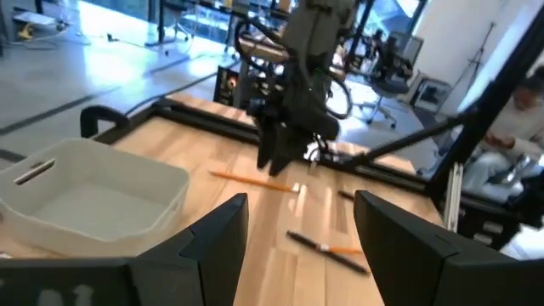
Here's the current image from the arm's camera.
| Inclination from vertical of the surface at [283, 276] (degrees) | 90° |
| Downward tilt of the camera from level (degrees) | 30° |
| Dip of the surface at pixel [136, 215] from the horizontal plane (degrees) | 1° |
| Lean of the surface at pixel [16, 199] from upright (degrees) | 6° |
